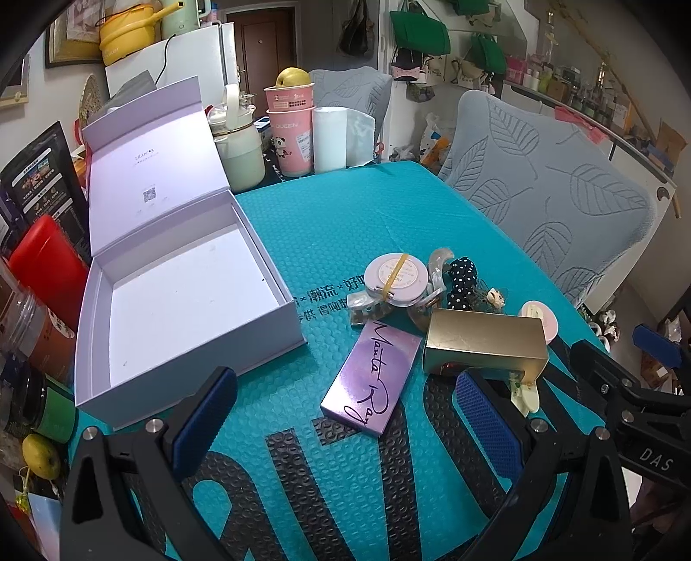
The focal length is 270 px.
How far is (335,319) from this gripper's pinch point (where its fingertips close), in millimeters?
118

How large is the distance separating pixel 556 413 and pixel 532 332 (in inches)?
3.85

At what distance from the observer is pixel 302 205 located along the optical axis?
36.9 centimetres

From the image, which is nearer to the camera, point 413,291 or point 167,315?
point 413,291

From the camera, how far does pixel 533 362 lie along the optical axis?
6.14 inches

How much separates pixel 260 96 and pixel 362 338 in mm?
3988

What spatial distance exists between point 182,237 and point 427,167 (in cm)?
197.6

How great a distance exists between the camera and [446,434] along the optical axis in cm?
17.5

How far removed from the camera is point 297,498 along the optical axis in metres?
0.145

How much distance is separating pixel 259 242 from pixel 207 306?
0.091 m

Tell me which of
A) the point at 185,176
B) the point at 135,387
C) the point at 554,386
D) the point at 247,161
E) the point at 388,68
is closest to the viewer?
the point at 135,387

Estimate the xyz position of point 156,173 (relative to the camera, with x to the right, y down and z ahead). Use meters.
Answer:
(-0.265, -0.168, 0.278)

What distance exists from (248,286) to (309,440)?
16.9cm

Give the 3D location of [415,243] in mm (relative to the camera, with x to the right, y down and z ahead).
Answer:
(88, -60, 318)

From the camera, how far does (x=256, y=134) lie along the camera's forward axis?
373 millimetres

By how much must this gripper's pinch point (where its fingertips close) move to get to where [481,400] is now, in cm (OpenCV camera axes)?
(5.2, 0.6, -4.6)

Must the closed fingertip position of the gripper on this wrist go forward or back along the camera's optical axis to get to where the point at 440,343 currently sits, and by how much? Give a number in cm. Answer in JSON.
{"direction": "forward", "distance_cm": 5.6}

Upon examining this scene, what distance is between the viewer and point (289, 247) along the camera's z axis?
0.313 m

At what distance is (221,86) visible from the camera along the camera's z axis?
689mm

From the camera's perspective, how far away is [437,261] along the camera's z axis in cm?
24.7

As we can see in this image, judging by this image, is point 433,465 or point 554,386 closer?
point 433,465

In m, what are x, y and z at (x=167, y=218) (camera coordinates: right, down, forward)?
(-0.227, -0.095, 0.277)

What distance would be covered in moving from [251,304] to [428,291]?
16.9 centimetres

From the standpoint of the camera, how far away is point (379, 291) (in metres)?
0.217

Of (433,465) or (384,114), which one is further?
(384,114)

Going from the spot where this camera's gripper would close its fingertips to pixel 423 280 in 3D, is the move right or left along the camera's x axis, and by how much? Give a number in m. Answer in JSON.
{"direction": "right", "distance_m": 0.067}

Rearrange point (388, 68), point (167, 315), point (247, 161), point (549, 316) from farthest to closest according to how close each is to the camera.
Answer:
point (388, 68), point (247, 161), point (167, 315), point (549, 316)
